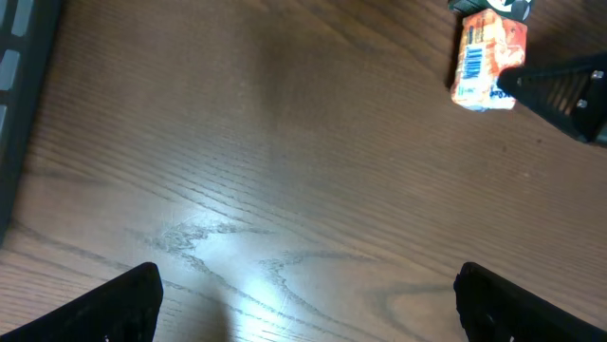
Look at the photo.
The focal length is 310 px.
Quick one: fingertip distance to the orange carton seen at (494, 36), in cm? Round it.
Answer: 27
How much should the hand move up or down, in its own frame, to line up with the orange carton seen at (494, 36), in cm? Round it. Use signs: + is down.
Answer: -6
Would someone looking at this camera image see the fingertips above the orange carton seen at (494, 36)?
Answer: no
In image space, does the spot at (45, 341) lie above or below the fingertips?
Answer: below
